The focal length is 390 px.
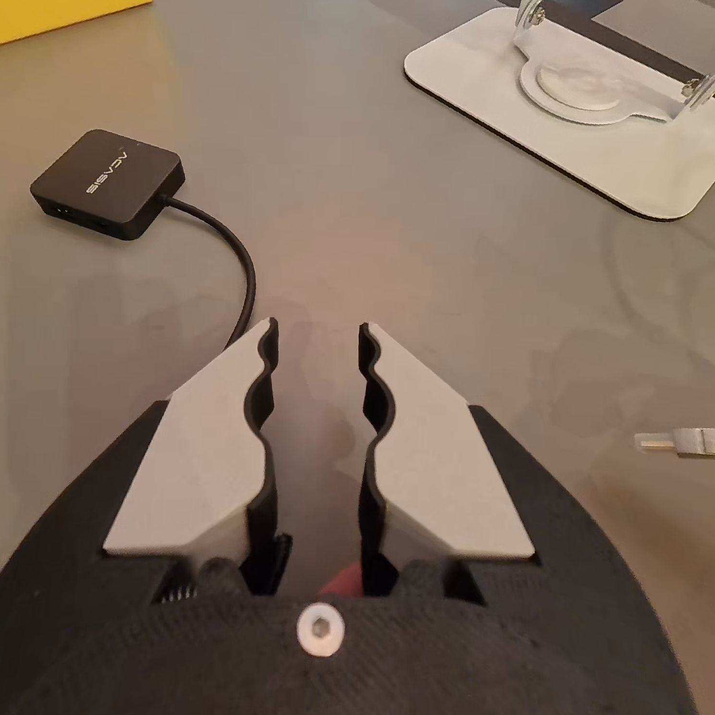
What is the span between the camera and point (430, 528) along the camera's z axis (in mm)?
67

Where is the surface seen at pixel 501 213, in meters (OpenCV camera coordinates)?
(0.085, -0.087, 0.249)

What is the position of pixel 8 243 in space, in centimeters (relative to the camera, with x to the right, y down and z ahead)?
(-18.3, -6.0, 18.5)

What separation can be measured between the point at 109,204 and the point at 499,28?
1.165 feet

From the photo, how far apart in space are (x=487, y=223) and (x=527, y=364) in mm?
94

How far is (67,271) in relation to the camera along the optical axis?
0.184 metres

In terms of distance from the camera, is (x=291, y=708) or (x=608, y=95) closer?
(x=291, y=708)

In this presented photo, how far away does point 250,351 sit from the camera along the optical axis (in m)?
0.110

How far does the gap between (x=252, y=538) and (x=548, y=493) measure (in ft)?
0.183

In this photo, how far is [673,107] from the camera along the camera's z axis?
31.1cm

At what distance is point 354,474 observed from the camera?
16.2 centimetres

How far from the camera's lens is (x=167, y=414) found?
85mm

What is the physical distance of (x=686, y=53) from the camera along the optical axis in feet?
1.233

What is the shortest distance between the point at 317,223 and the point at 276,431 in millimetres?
124

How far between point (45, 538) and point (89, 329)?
14.3 centimetres

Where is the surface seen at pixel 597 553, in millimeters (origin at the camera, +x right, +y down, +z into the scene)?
(38, 32, 67)

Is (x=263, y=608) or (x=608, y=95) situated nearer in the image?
(x=263, y=608)

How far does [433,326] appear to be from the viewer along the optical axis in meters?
0.203

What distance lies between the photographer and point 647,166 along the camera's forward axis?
0.933ft

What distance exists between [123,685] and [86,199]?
0.731 feet
